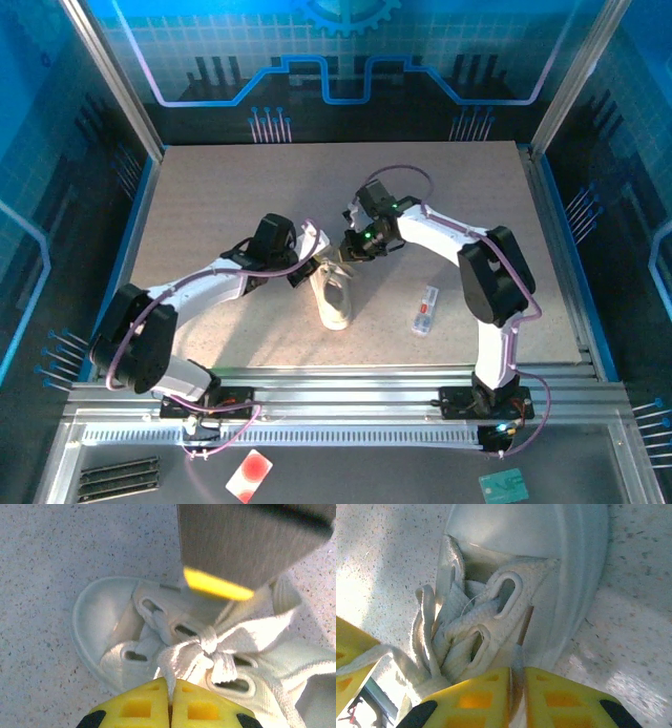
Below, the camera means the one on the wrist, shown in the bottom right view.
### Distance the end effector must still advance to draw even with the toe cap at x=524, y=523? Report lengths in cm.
2.4

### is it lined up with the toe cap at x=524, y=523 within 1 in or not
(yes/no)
No

